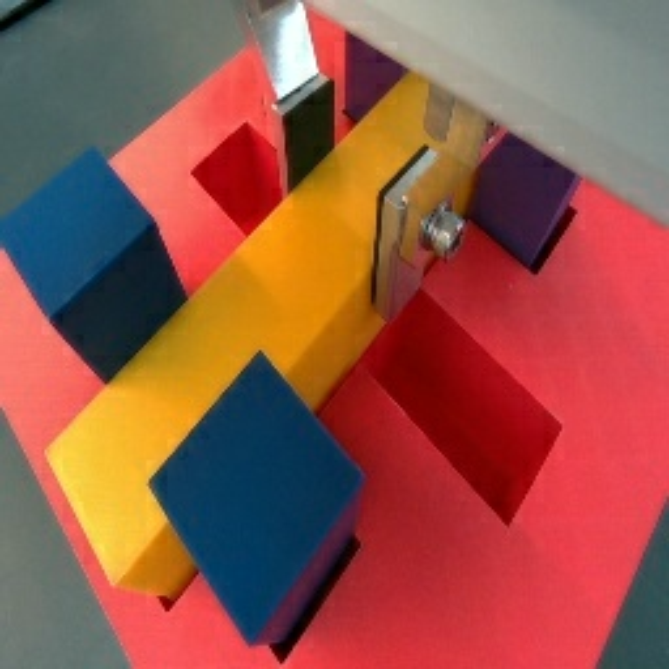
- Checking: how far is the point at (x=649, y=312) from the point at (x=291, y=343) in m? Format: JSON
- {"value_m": 0.136}
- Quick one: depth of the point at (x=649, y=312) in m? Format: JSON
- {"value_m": 0.151}
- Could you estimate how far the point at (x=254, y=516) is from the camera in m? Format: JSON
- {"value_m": 0.075}
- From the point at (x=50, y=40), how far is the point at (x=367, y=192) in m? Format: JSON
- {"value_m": 0.309}
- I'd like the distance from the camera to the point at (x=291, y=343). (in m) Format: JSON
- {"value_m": 0.117}
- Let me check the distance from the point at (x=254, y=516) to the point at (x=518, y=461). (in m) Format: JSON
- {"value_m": 0.130}
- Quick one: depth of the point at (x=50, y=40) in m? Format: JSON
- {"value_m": 0.306}
